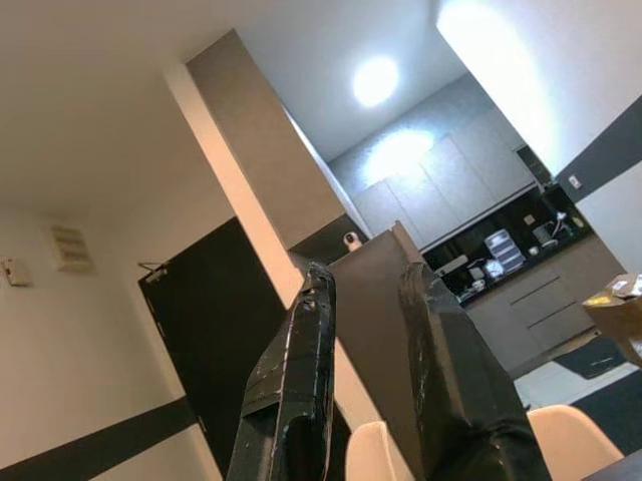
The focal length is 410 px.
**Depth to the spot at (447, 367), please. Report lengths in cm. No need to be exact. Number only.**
7

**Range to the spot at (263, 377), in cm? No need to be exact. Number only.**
7

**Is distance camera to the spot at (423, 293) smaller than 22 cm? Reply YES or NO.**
YES.

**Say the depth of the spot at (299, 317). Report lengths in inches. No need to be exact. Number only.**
3

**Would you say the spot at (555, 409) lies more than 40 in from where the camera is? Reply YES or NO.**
NO.

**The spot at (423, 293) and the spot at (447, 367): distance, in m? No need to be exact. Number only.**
0.02

